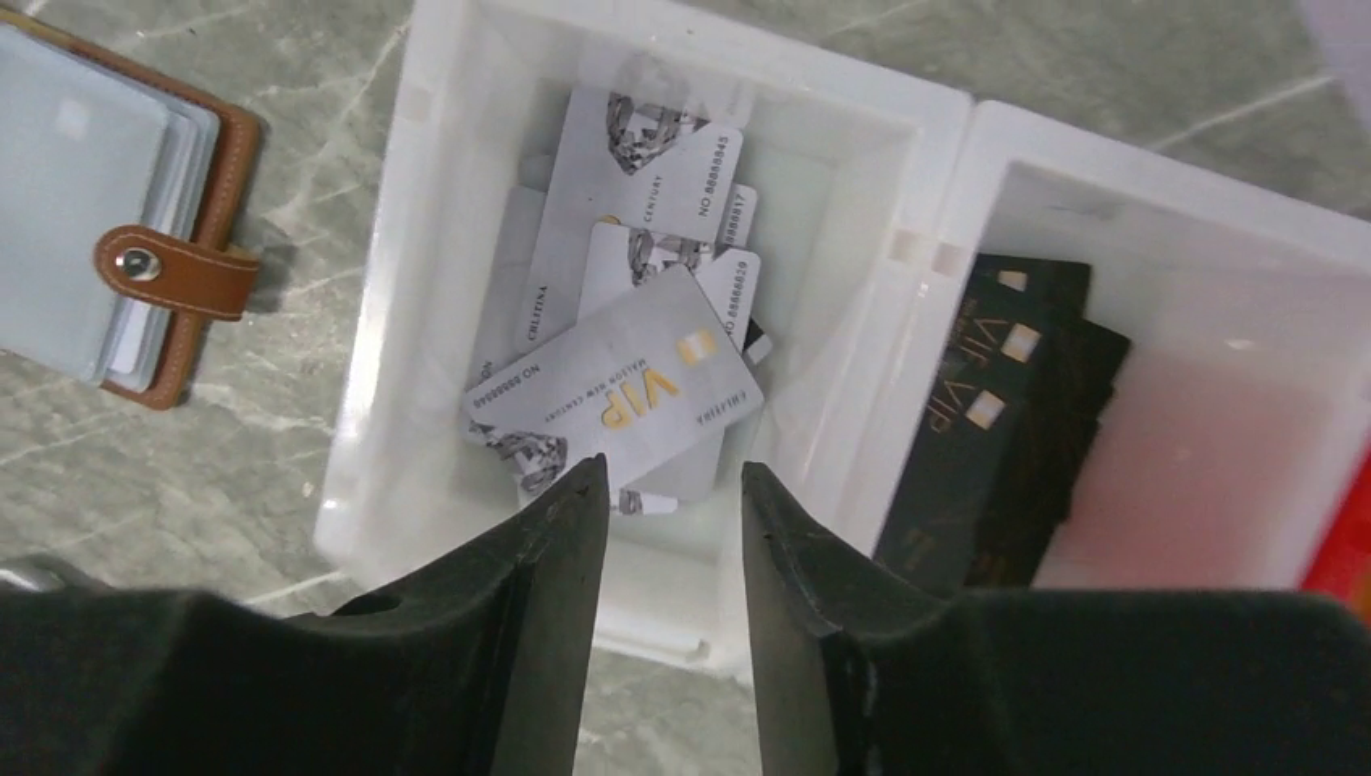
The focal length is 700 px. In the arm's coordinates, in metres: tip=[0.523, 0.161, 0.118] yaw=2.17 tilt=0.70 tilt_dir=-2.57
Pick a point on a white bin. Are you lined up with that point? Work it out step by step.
White bin: pixel (1244, 356)
Going straight down, the gripper lands at: (675, 397)
Error right in the picture ~ 0.164 m
Error up in the picture ~ 0.017 m
Picture right, in the arm's axes = (cos(yaw), sin(yaw)) = (cos(2.17), sin(2.17)) = (-0.564, 0.826)
Picture up, in the arm's axes = (-sin(yaw), cos(yaw)) = (-0.826, -0.564)
Move = error right * picture right + error up * picture up = 0.164 * (-0.564, 0.826) + 0.017 * (-0.826, -0.564) = (-0.107, 0.126) m
Target = tip + move = (0.523, 0.161) + (-0.107, 0.126) = (0.416, 0.287) m
Distance to move = sqrt((-0.107)**2 + 0.126**2) = 0.165 m
Lined up (within 0.02 m)? 0.165 >= 0.02, so no
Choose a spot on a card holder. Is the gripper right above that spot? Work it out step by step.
Card holder: pixel (188, 275)
Going straight down, the gripper lands at: (675, 397)
Error right in the picture ~ -0.145 m
Error up in the picture ~ 0.040 m
Picture right, in the arm's axes = (cos(yaw), sin(yaw)) = (cos(2.17), sin(2.17)) = (-0.564, 0.826)
Picture up, in the arm's axes = (-sin(yaw), cos(yaw)) = (-0.826, -0.564)
Move = error right * picture right + error up * picture up = -0.145 * (-0.564, 0.826) + 0.040 * (-0.826, -0.564) = (0.049, -0.142) m
Target = tip + move = (0.523, 0.161) + (0.049, -0.142) = (0.572, 0.019) m
Distance to move = sqrt(0.049**2 + (-0.142)**2) = 0.150 m
Lined up (within 0.02 m)? 0.150 >= 0.02, so no
